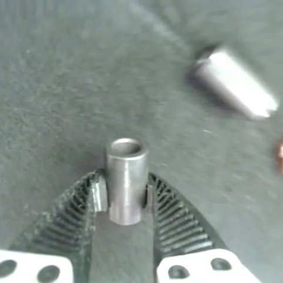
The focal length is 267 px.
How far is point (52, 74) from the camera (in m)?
0.143
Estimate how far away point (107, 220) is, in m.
0.174
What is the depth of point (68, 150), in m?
0.158
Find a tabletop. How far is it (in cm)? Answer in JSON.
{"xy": [32, 88], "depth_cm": 14.6}
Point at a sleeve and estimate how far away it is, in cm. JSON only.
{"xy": [126, 168], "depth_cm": 11.5}
